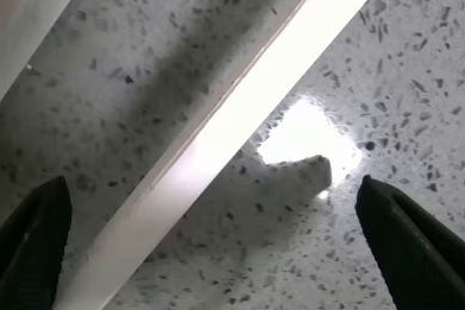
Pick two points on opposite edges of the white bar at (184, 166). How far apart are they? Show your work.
Actual size ≈ 1.3 cm
Opposite edges: (167, 152), (206, 185)
Size in the image = √((206 − 167)² + (185 − 152)²) = 51 px
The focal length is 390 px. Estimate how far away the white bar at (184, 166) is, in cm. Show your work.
Distance from the camera = focal length × actual size ÷ size in the image = 390 × 1.3 ÷ 51 = 9.9 cm
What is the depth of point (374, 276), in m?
0.152
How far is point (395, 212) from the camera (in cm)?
9.8
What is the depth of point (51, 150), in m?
0.127
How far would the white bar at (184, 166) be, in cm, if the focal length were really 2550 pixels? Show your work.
Distance from the camera = focal length × actual size ÷ size in the image = 2550 × 1.3 ÷ 51 = 65.0 cm
